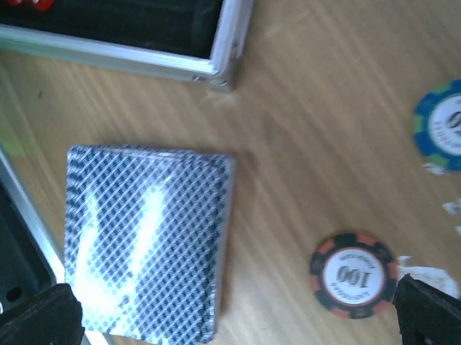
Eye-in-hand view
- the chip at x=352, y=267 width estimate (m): 0.04
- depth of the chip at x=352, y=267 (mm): 155
